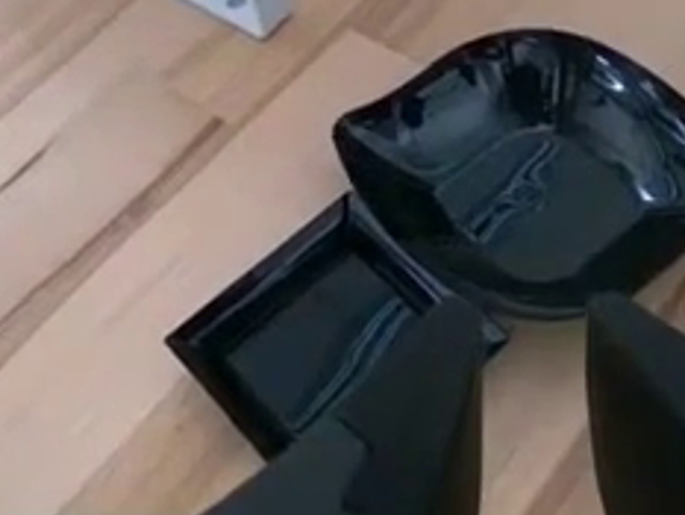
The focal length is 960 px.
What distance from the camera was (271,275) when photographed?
0.261 m

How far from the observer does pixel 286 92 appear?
1.005ft

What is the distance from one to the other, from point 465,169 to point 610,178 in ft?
0.128

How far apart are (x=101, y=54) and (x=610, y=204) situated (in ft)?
0.594

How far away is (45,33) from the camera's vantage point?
0.337 m

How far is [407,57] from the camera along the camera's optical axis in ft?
1.000

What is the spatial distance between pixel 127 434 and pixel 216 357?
3.0cm

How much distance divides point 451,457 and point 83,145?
0.848 ft

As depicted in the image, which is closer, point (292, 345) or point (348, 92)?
point (292, 345)

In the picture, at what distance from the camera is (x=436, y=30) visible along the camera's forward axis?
1.012 ft

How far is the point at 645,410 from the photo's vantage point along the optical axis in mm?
79

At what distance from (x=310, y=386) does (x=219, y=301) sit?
33mm

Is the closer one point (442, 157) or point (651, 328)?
point (651, 328)

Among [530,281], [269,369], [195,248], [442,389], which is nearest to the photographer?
[442,389]

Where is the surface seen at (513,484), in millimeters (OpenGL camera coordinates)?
(42, -55, -234)

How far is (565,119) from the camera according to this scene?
0.849ft

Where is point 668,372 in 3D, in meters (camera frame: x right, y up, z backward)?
(0.028, -0.010, -0.080)

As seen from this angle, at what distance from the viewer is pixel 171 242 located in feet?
0.939

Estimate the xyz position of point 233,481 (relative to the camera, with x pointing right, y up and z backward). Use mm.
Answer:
(-26, -56, -249)

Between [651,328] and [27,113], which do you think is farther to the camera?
[27,113]

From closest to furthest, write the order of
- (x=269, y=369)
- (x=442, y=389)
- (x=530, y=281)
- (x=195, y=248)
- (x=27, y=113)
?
(x=442, y=389) < (x=530, y=281) < (x=269, y=369) < (x=195, y=248) < (x=27, y=113)

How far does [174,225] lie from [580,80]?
12.6 cm

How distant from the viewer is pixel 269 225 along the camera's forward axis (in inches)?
11.15
